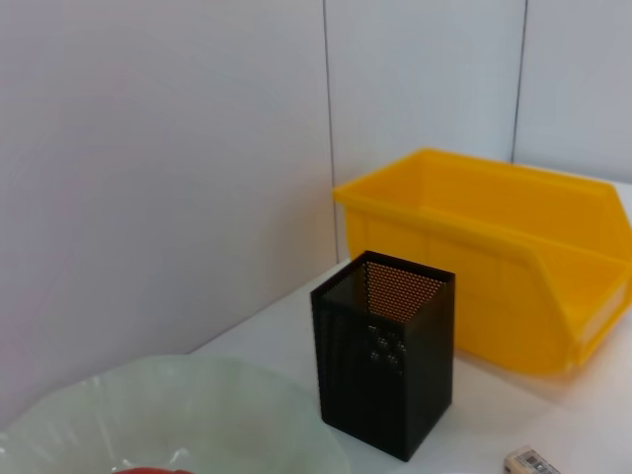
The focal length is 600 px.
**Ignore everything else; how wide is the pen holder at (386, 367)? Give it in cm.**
roughly 9.5 cm

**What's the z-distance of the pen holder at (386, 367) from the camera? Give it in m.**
The depth is 0.374 m.

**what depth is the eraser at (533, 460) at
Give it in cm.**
Looks like 38.2 cm.

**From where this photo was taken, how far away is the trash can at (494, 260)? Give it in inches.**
Depth: 16.8 in.

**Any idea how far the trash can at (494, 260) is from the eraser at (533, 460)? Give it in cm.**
roughly 13.3 cm

